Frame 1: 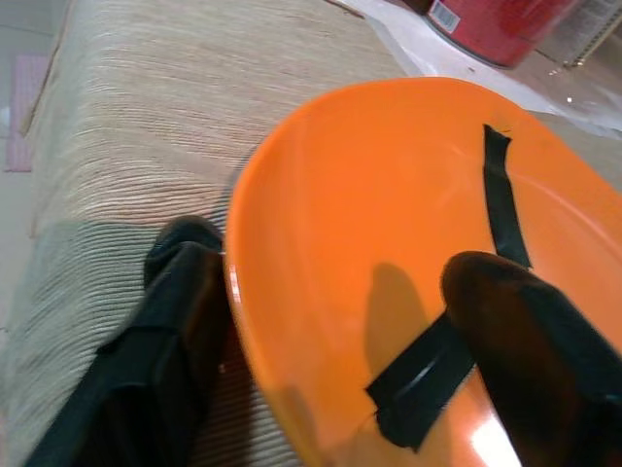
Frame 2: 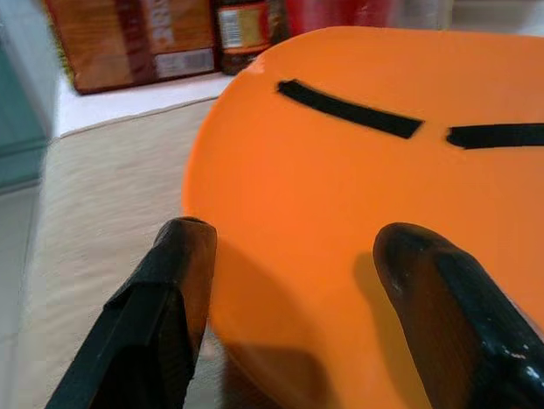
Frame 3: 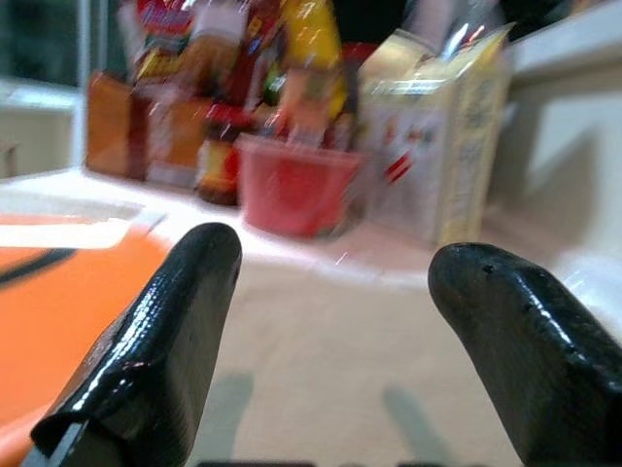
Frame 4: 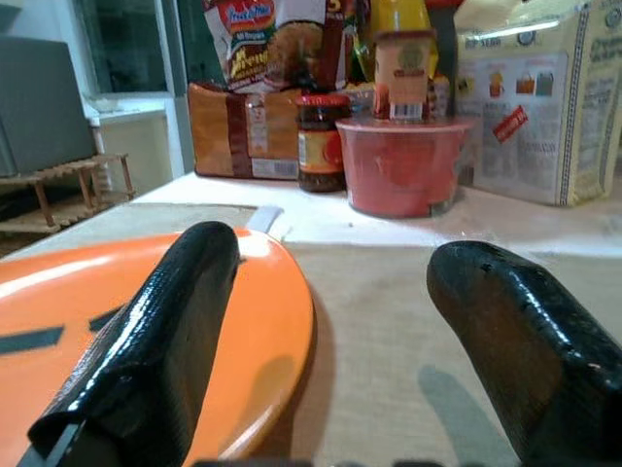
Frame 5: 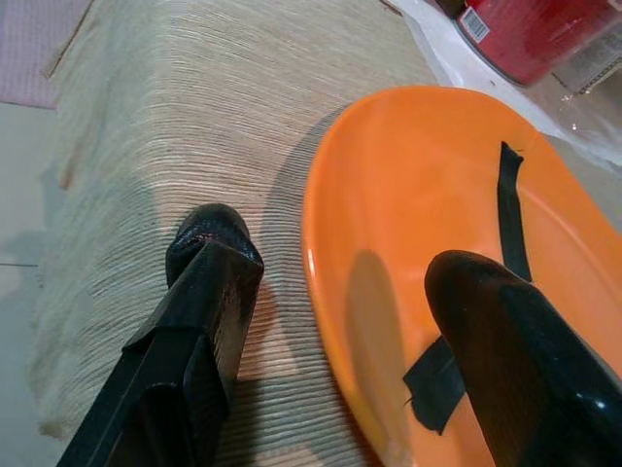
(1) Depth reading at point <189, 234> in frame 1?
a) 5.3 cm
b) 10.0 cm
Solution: b)
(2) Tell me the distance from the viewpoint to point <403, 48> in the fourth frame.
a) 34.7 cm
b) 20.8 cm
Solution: a)
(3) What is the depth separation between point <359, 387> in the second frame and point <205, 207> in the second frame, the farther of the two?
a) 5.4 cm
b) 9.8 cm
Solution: a)
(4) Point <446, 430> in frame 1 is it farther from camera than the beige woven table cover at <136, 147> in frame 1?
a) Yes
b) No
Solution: b)
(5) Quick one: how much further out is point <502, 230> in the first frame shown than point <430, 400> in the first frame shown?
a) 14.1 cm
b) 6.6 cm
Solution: b)
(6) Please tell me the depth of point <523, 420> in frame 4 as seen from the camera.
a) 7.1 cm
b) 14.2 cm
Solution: a)
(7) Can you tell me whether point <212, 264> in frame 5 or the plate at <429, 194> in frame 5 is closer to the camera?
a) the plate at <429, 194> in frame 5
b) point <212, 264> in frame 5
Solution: b)
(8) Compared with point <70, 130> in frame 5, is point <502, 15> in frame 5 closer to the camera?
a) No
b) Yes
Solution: a)
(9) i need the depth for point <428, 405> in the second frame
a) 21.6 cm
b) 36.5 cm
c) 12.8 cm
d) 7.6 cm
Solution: d)
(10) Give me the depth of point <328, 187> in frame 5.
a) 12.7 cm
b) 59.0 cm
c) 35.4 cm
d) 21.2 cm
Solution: a)
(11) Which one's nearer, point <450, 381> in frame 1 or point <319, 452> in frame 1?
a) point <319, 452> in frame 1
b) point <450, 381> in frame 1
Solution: a)
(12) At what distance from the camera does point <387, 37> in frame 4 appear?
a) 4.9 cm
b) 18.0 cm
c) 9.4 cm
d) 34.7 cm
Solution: d)
